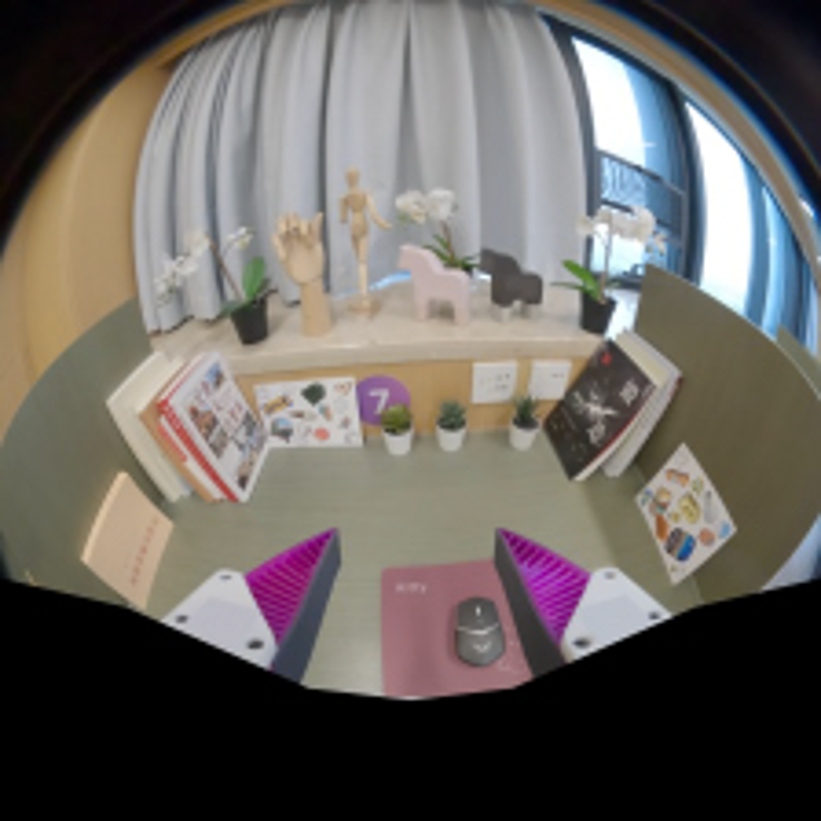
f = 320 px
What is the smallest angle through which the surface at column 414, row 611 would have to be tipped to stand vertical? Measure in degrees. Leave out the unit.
89
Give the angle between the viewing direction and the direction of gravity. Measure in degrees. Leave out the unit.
53
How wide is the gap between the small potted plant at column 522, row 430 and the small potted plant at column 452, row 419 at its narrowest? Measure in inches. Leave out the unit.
3.8
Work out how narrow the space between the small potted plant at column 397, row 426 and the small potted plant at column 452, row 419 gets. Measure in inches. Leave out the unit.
2.1
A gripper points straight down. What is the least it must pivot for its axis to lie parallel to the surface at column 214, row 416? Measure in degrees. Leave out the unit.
14
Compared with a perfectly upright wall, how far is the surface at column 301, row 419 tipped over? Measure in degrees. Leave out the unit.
10
